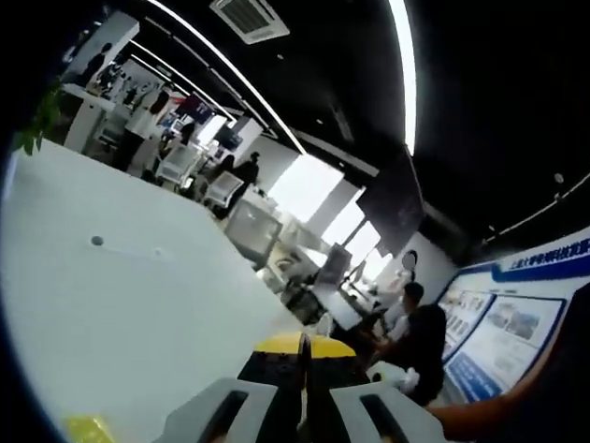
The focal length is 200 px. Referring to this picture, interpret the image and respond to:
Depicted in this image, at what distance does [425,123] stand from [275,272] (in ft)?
7.947

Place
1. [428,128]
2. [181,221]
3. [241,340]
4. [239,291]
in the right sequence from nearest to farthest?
[241,340] < [239,291] < [181,221] < [428,128]

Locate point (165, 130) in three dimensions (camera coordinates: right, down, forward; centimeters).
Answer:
(-245.4, -178.3, 288.9)

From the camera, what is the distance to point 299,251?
7.643 feet

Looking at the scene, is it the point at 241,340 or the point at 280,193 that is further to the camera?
the point at 280,193

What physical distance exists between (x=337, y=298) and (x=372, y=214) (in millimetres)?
500

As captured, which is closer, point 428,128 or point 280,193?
point 428,128

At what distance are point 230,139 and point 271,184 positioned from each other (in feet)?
8.196

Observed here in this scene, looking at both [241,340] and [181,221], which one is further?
[181,221]

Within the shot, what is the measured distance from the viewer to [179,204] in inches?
36.13

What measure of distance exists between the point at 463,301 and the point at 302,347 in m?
3.308

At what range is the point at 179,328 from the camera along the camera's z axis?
0.334 metres

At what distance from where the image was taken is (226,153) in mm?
3483

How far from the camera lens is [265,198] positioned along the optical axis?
4569 mm

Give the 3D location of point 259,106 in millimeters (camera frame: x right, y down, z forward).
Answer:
(-1058, -3356, 4995)

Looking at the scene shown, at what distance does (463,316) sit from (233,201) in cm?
418.3

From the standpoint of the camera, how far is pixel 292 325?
2.209 feet

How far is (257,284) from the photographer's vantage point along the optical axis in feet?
2.608

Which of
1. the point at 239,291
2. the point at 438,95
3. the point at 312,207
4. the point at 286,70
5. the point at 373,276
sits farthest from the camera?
the point at 312,207

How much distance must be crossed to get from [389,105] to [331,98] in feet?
3.315

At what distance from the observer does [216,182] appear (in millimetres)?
2831

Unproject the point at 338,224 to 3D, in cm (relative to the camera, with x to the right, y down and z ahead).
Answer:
(105.0, 6.4, 477.8)

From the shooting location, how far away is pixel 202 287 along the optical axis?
20.78 inches
